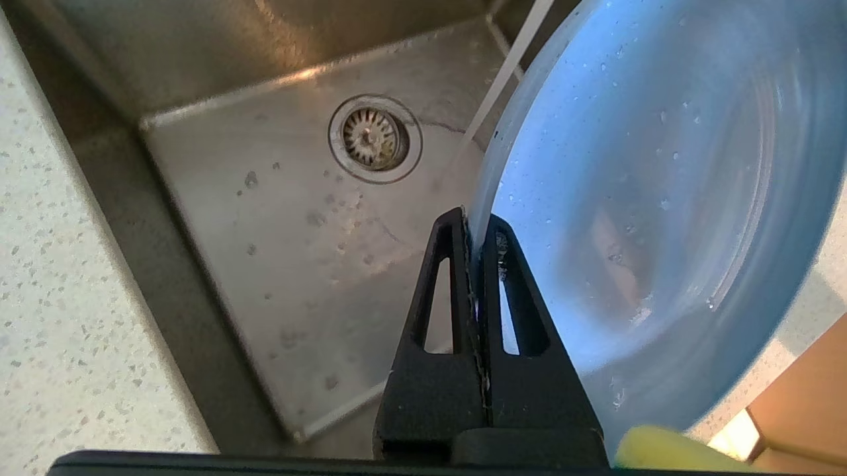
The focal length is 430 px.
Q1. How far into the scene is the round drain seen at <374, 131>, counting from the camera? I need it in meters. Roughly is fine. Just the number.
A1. 0.56

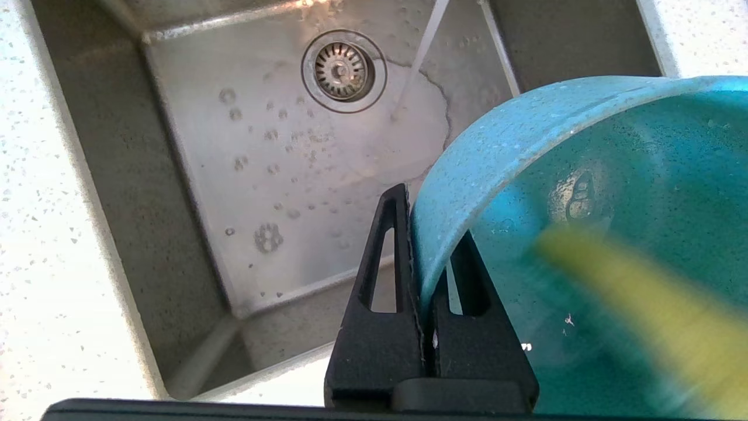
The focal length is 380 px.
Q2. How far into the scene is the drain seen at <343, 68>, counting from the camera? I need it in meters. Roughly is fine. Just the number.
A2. 0.54

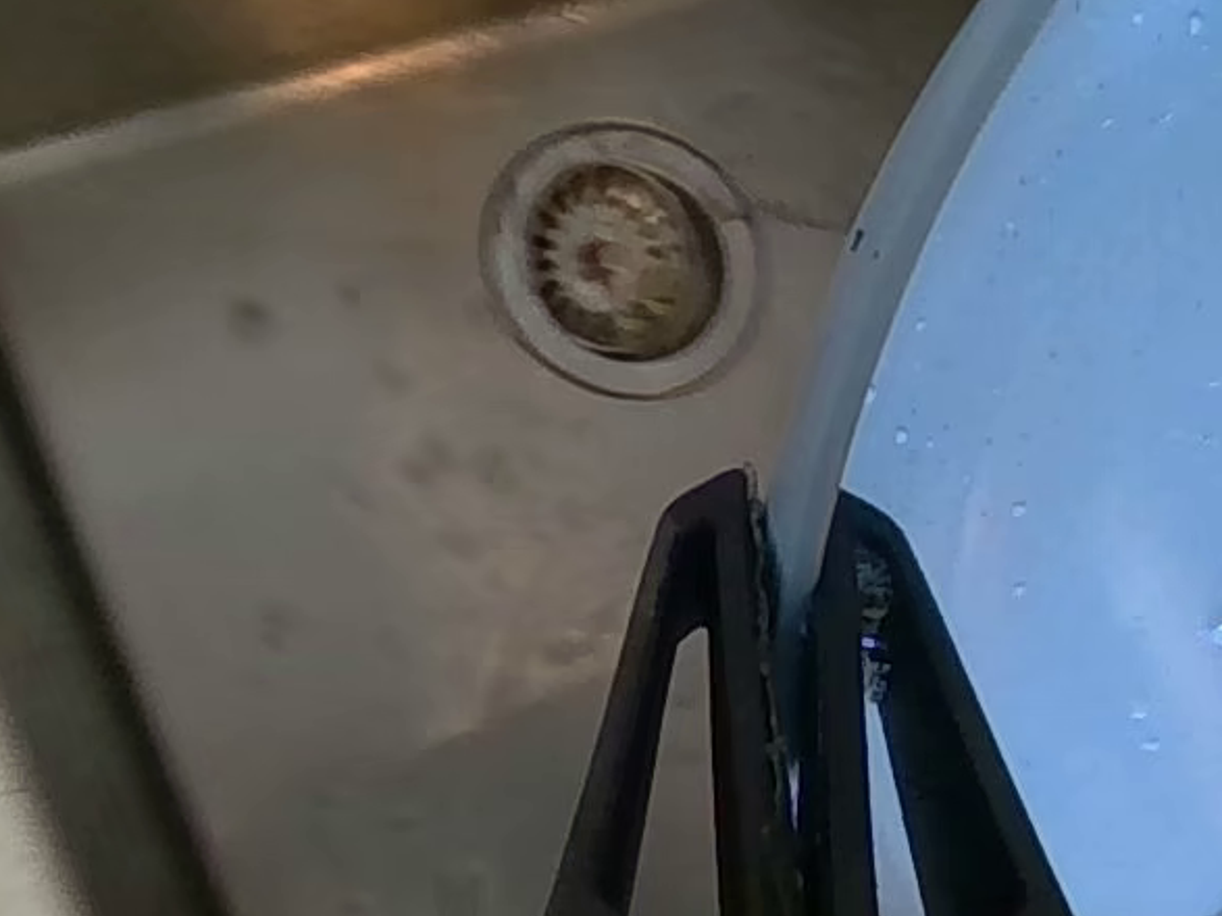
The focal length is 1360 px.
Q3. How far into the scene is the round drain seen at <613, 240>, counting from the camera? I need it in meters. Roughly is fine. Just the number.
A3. 0.58

